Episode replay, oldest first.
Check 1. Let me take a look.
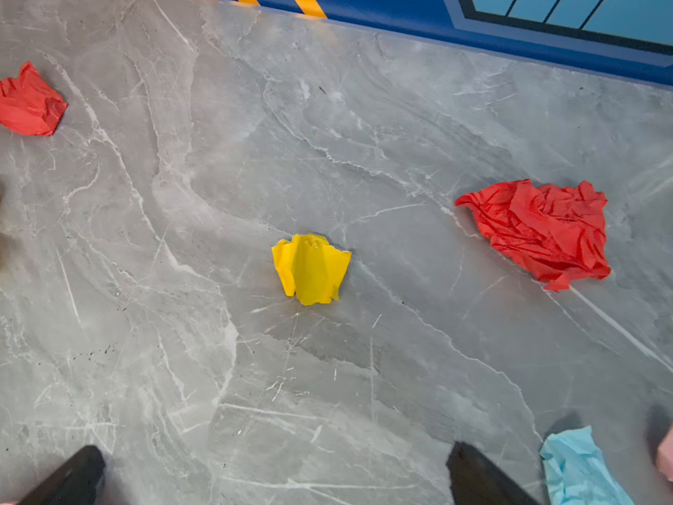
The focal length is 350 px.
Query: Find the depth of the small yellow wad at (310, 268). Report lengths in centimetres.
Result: 25.4
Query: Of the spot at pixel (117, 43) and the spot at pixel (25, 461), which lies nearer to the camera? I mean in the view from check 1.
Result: spot at pixel (25, 461)
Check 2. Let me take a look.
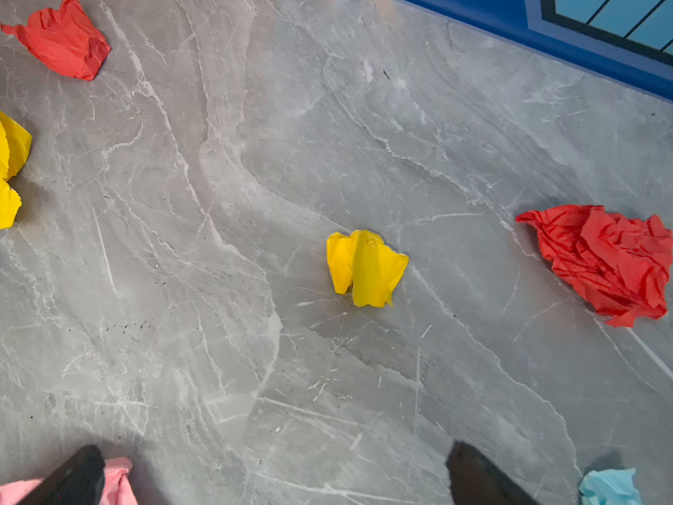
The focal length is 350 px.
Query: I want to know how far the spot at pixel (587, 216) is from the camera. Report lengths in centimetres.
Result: 28.2
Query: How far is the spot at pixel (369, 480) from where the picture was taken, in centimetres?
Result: 21.4
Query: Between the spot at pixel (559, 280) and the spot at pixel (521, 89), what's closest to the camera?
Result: spot at pixel (559, 280)
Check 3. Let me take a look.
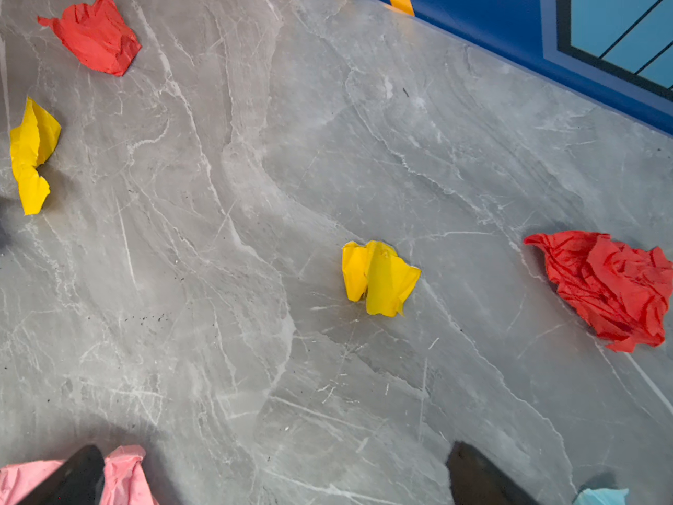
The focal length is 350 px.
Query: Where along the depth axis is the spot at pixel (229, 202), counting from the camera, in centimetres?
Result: 26.1
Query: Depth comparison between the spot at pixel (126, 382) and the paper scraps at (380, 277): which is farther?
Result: paper scraps at (380, 277)
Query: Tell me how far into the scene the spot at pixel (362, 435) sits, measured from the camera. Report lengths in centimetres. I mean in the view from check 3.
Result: 22.9
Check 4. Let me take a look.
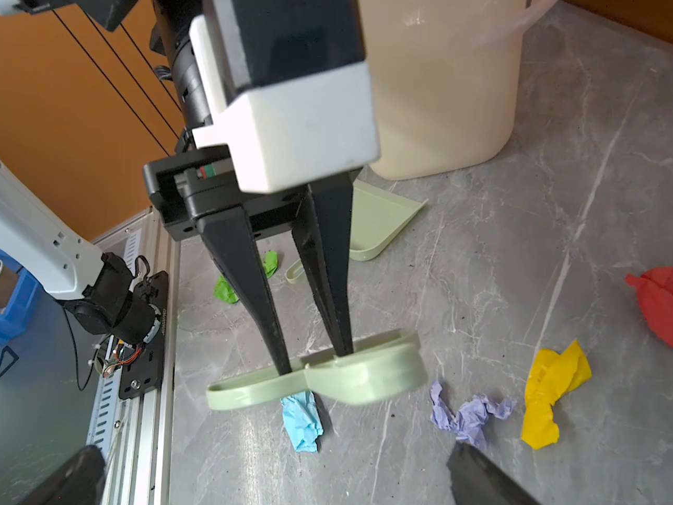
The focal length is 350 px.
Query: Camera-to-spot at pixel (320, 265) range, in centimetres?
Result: 15.9
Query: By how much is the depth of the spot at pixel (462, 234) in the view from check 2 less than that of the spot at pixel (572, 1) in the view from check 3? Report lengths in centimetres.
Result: 8.9
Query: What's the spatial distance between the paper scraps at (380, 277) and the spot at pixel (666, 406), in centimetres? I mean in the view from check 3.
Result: 22.7
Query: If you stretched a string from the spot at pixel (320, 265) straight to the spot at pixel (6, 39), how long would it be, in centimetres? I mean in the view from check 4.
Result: 65.9
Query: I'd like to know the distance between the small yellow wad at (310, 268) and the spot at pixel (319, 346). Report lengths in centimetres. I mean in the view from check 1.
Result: 5.2
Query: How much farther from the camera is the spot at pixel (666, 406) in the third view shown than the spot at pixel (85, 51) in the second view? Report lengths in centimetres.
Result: 4.2
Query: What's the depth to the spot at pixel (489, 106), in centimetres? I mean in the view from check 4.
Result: 42.3
